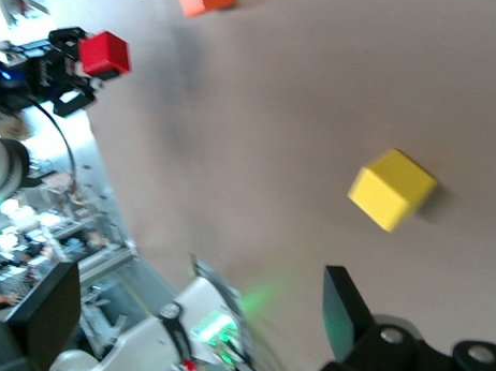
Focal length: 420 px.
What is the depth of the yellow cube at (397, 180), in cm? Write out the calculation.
True size ≈ 6.7 cm
Opposite edges: (367, 214), (415, 162)
Size in the image = sqrt((415 - 367)^2 + (214 - 162)^2) = 71 px
Depth = focal length * true size / size in the image = 420 * 6.7 / 71 = 39.6 cm
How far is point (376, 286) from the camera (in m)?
0.503
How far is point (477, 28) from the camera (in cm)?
30.7
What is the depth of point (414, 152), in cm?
39.1
